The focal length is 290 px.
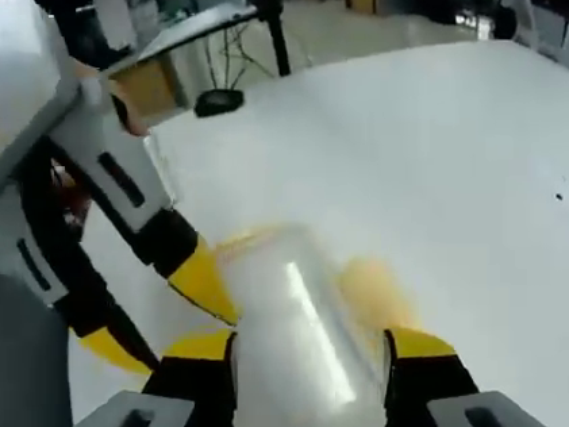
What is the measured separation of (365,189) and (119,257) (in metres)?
0.30

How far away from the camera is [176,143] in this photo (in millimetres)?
444

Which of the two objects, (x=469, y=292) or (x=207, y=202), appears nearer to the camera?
(x=469, y=292)

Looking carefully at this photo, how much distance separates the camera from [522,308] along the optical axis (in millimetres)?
169

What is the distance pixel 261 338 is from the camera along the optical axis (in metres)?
0.21

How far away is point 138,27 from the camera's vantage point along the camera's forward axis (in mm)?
3500

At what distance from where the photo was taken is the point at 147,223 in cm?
11.4

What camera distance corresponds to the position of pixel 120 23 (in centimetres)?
345.8

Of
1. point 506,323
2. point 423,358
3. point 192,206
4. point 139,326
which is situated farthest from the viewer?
point 192,206

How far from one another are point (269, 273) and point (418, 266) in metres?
0.13

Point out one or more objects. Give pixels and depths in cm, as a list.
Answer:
- lid [296, 337]: 21.0 cm

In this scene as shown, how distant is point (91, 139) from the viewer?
95 millimetres

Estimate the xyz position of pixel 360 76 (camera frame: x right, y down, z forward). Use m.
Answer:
(0.142, -0.262, 0.489)

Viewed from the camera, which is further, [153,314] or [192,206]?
[192,206]

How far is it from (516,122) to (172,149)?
0.56 meters

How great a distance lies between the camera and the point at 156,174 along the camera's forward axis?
0.366 ft

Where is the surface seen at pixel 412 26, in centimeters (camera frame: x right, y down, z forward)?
(172.7, -256.6, 302.6)

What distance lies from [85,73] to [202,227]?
23.1 centimetres
